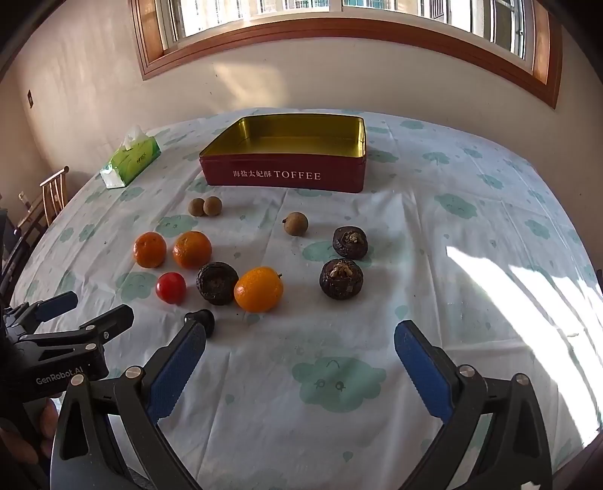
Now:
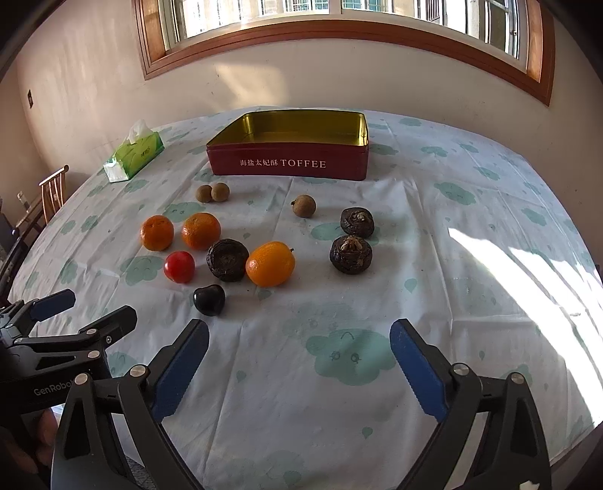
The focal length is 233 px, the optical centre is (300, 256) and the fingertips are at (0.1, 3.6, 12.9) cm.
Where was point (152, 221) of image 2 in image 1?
[144, 239]
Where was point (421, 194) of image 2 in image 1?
[419, 208]
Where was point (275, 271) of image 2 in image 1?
[262, 298]
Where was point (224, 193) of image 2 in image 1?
[216, 208]
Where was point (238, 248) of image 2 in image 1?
[227, 271]
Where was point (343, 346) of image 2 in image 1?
[328, 374]
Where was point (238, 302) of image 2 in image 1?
[228, 326]
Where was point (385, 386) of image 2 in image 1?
[368, 414]
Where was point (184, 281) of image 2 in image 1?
[176, 302]
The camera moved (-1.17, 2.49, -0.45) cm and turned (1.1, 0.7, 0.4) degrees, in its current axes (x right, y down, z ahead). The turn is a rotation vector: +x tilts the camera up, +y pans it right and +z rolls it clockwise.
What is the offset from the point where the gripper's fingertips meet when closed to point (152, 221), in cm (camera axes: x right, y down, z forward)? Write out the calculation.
Match in image 1: (144, 239)
Lens distortion: too large to triangulate
Depth by eye ≈ 21.8 cm
Right of the camera ≈ -16.3 cm
Down from the camera ≈ -3.8 cm
From the fingertips = (right, down, depth) - fingertips = (-16.3, -3.8, 21.8) - (0.1, 3.6, 12.9) = (-16.4, -7.4, 8.9) cm
Would closing now pinch that exact spot? no
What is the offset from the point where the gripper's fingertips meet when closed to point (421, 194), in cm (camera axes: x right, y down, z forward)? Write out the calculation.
Match in image 1: (419, 208)
Lens distortion: too large to triangulate
Depth by eye ≈ 26.8 cm
Right of the camera ≈ 15.8 cm
Down from the camera ≈ -8.1 cm
From the fingertips = (right, down, depth) - fingertips = (15.8, -8.1, 26.8) - (0.1, 3.6, 12.9) = (15.7, -11.7, 13.9) cm
Would closing now pinch that exact spot? no
